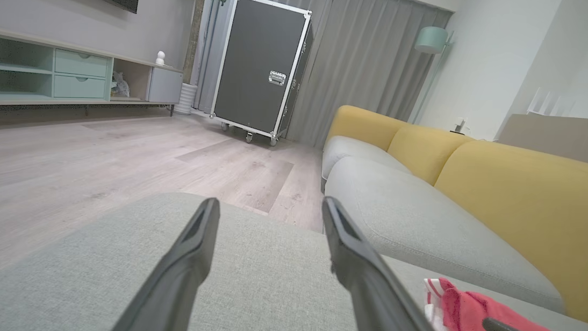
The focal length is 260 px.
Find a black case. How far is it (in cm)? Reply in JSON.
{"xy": [260, 65], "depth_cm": 248.4}
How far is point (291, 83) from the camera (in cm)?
250.2
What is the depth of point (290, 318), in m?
0.260
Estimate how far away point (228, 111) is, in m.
2.666
